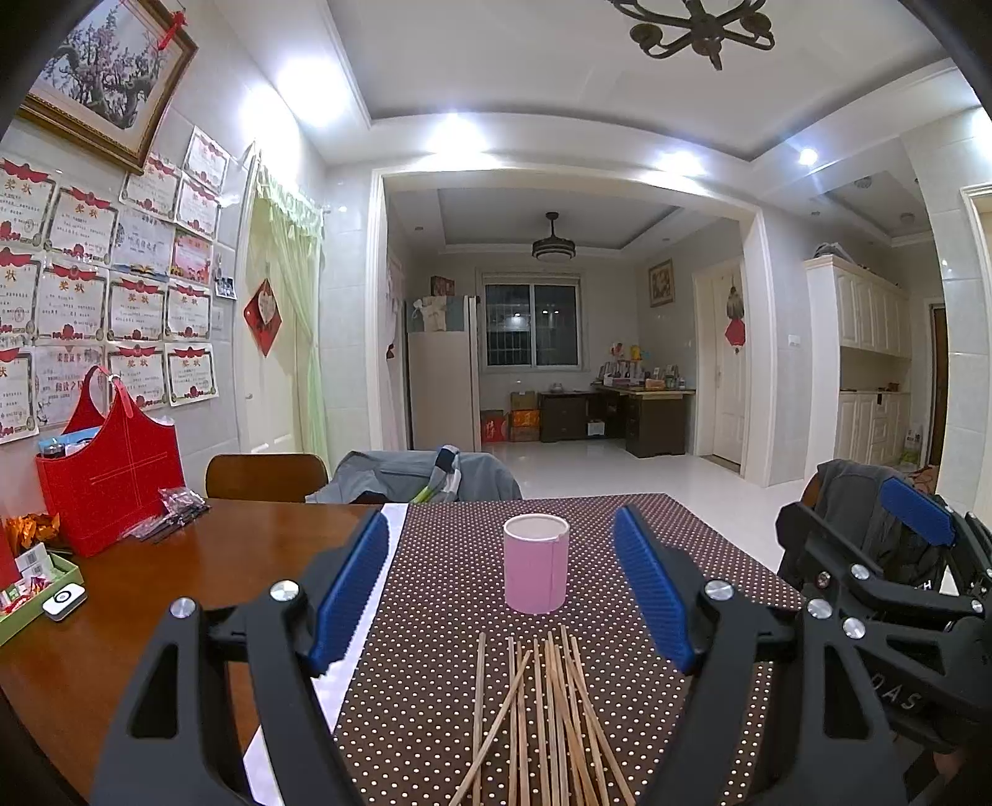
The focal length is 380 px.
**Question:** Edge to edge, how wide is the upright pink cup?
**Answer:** 0.077 m

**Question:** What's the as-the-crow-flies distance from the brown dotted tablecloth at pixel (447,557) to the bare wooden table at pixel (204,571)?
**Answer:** 0.422 m

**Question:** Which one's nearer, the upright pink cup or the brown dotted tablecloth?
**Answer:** The upright pink cup

